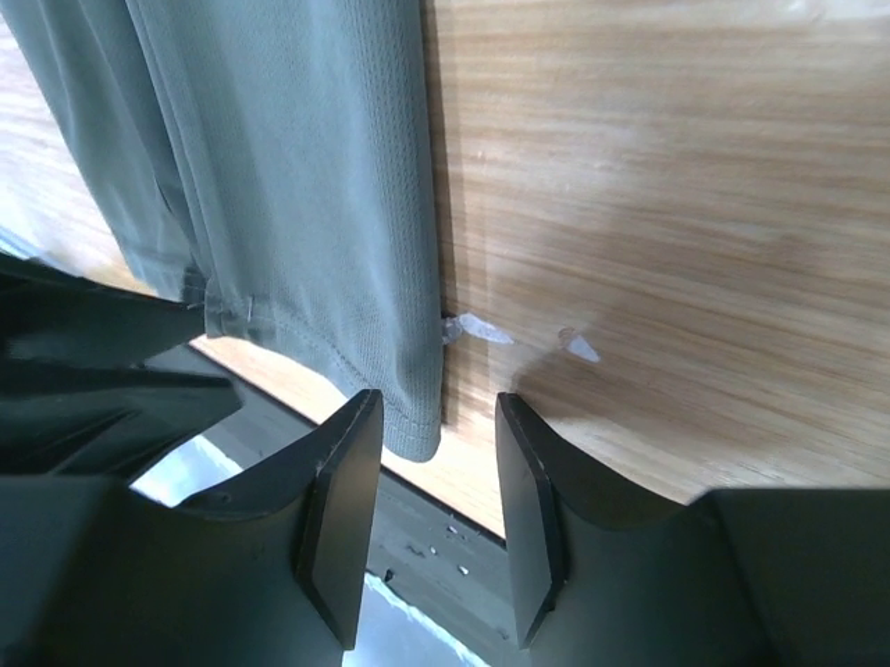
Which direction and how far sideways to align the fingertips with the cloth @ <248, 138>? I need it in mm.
Around 56 millimeters left.
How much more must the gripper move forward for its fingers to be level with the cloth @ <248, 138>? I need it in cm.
Looks like 6.4 centimeters.
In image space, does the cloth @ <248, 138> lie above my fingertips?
Yes.
